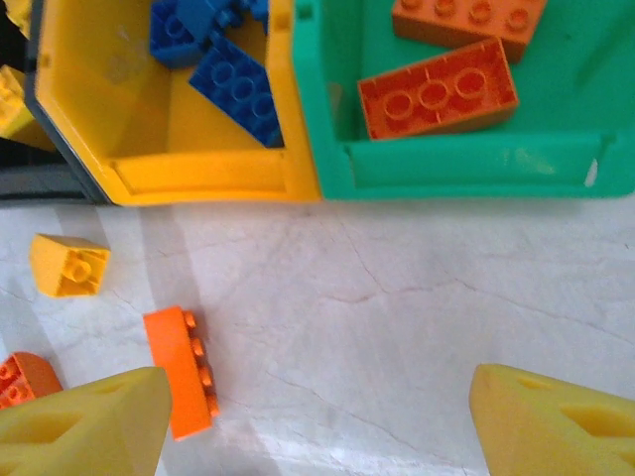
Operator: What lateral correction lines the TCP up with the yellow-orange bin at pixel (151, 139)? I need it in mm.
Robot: 97 mm to the left
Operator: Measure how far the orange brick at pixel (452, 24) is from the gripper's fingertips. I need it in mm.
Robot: 169 mm
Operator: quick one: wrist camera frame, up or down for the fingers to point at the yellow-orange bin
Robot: up
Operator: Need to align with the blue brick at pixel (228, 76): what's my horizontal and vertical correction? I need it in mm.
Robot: 47 mm to the left, then 59 mm up
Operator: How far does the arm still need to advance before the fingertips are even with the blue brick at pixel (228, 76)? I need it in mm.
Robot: 157 mm
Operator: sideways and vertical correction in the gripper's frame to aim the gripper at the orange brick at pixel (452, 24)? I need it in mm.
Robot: 62 mm to the right, then 83 mm up
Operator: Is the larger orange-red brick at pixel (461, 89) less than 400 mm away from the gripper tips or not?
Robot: yes
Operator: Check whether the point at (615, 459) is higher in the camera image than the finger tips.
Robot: no
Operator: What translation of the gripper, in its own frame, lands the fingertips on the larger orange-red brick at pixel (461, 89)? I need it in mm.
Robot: 65 mm to the right, then 56 mm up, then 118 mm forward
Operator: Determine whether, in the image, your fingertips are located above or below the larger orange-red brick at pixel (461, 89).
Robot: below
